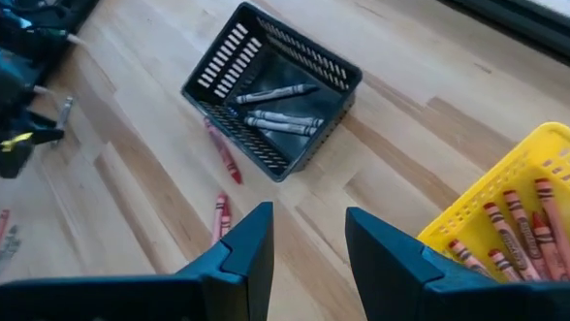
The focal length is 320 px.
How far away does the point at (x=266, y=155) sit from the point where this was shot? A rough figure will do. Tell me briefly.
Estimated at 29 centimetres.
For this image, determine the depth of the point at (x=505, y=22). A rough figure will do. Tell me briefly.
About 25 centimetres from the camera.
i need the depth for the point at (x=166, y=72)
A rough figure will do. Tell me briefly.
The camera is 42 centimetres from the point at (x=166, y=72).
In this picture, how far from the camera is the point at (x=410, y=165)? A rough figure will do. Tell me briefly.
27 centimetres, roughly.
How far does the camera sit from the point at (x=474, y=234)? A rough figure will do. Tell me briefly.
I'd estimate 24 centimetres.
